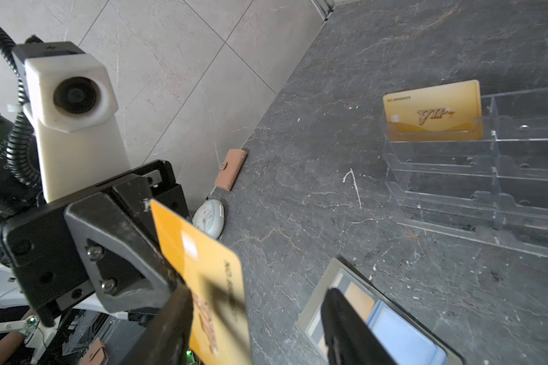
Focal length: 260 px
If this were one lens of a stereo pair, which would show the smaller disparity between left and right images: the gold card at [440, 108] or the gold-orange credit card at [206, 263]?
the gold card

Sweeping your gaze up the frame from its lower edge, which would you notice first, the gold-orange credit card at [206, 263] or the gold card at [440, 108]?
the gold-orange credit card

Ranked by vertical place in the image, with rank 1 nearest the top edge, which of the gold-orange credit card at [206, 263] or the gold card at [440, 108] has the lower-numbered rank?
the gold card

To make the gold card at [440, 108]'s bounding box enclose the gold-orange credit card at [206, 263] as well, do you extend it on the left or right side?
left

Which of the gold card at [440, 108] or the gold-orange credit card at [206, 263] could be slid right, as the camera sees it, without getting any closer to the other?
the gold card

